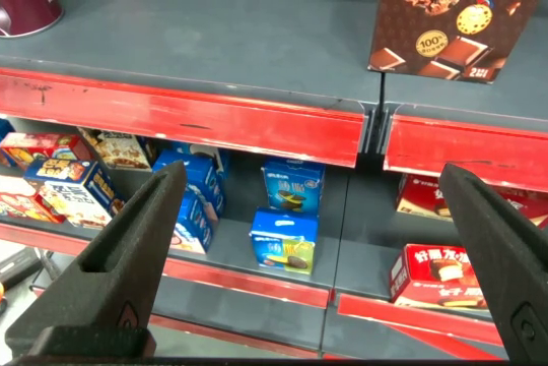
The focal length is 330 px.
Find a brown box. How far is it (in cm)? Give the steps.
Location: (446, 37)
Opposite edges: (372, 41), (516, 41)
Size in the image = 516 − 372 = 144 px
Physical size ≈ 8.7 cm
Distance = focal length × physical size ÷ size in the image = 330 × 8.7 ÷ 144 = 19.9 cm
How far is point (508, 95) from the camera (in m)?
0.224
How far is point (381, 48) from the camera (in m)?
0.227
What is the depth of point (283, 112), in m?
0.236
